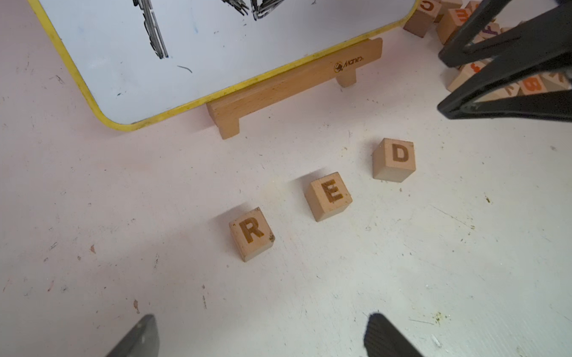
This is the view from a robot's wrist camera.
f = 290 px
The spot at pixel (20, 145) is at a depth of 27 centimetres.
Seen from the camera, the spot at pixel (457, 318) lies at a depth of 26 centimetres.
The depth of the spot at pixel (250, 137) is 30 centimetres.
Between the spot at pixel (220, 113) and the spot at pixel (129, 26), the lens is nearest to the spot at pixel (129, 26).
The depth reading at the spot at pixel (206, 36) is 23 centimetres.
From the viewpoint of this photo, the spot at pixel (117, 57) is 20 centimetres away.
